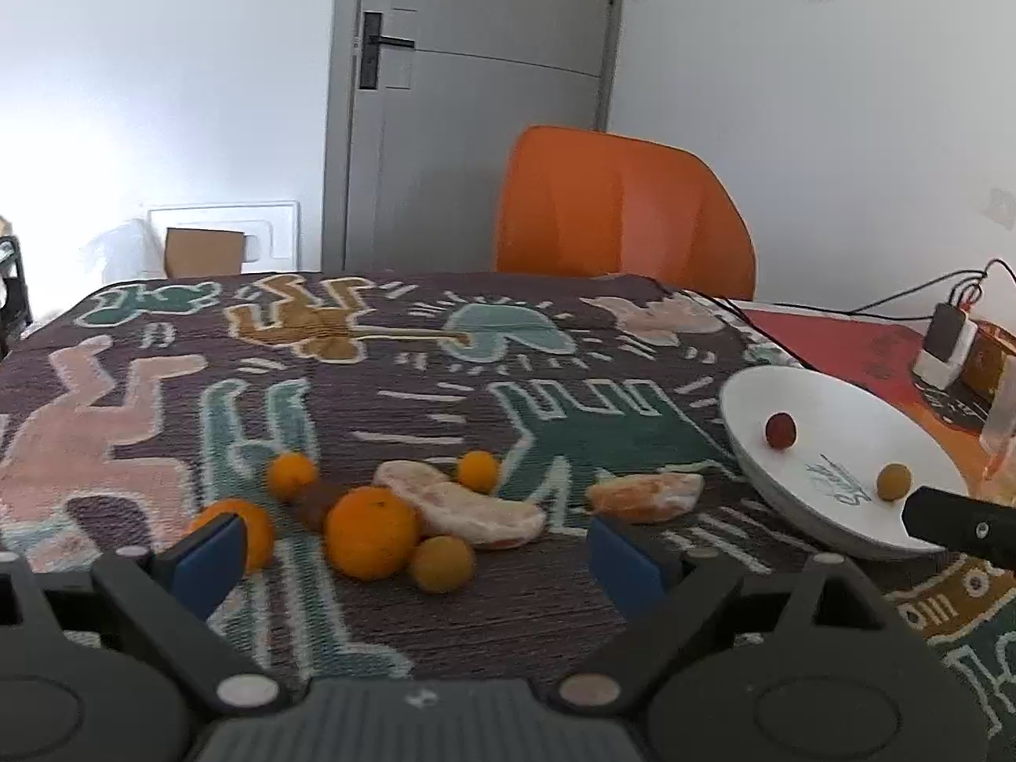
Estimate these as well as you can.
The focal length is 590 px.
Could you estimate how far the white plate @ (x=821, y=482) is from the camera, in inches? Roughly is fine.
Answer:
About 13 in.
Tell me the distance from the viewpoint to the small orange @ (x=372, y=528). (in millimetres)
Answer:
About 240 mm.
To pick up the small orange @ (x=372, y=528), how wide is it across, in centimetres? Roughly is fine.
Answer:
About 4 cm.
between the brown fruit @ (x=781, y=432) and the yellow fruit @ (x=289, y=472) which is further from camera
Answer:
The brown fruit.
